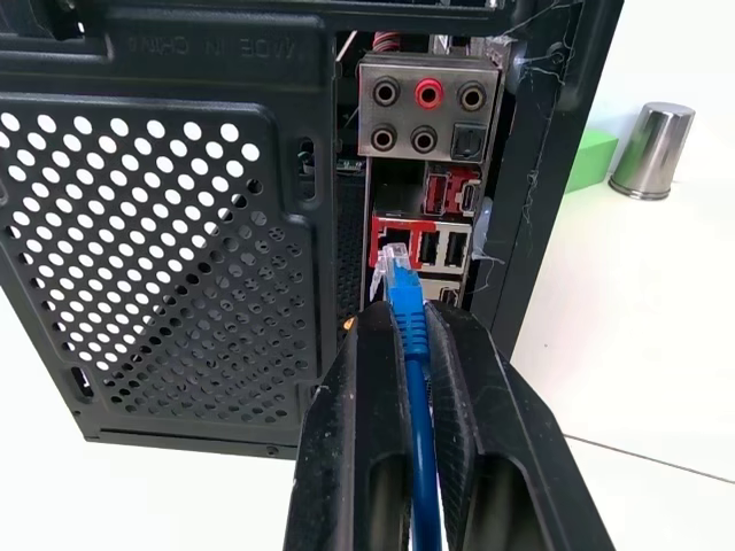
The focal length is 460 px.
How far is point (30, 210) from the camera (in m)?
0.142
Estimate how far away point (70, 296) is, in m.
0.163
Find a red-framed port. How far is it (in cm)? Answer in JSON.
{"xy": [386, 234], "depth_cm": 14.3}
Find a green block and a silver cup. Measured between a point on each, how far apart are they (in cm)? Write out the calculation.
Green block: at (592, 156), depth ≈ 45.6 cm
Silver cup: at (652, 149), depth ≈ 43.6 cm
Offset in the image plane ≈ 5.0 cm
Depth offset = 45.6 − 43.6 = 2.0 cm
Straight-line distance = √(offset in the image plane² + depth offset²) = √(5.0² + 2.0²) = 5.4 cm
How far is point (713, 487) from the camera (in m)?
0.216
